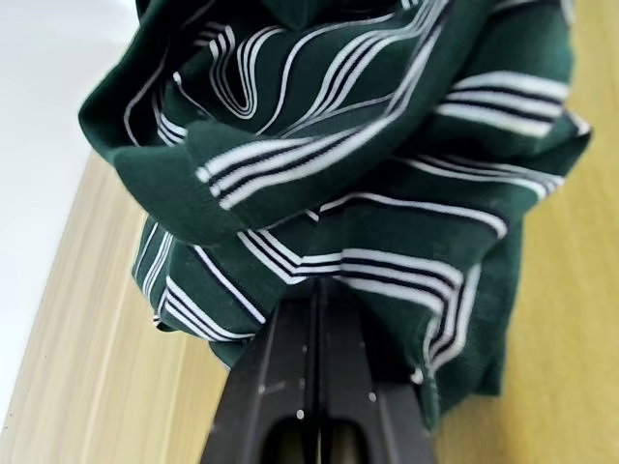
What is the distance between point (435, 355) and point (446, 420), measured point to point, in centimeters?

Roughly 2.8cm.

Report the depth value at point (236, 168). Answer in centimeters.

Roughly 8.0cm.

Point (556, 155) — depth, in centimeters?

Roughly 7.3cm.

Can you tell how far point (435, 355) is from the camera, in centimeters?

Roughly 7.7cm.

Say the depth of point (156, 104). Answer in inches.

Roughly 4.7in.

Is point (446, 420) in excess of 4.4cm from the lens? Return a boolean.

True

